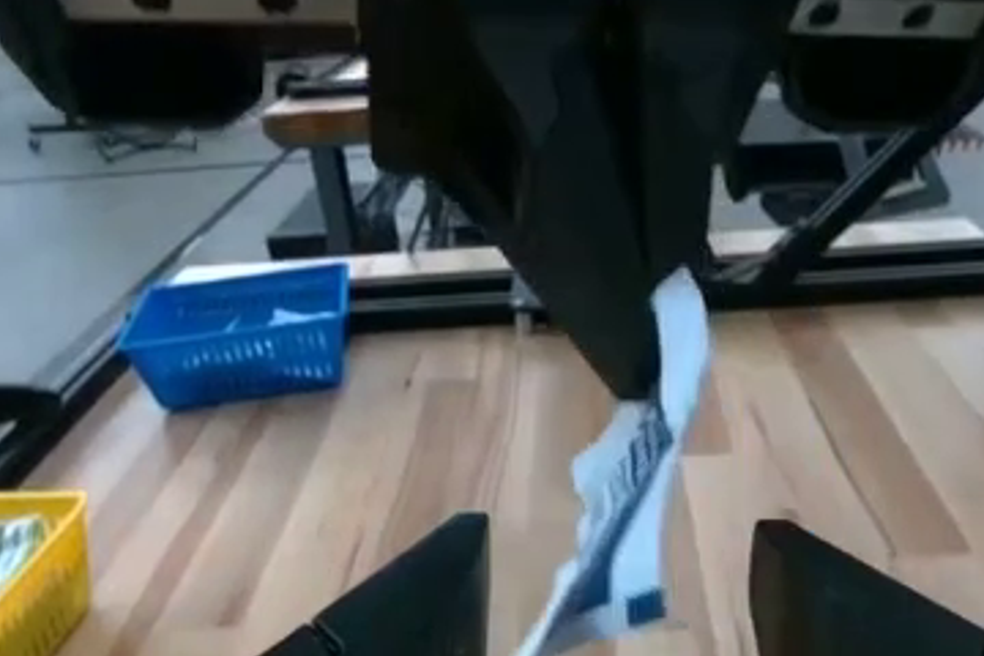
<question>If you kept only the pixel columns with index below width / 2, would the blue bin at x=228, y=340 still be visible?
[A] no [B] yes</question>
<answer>[B]</answer>
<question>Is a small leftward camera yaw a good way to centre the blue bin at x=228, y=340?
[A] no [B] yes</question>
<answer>[B]</answer>
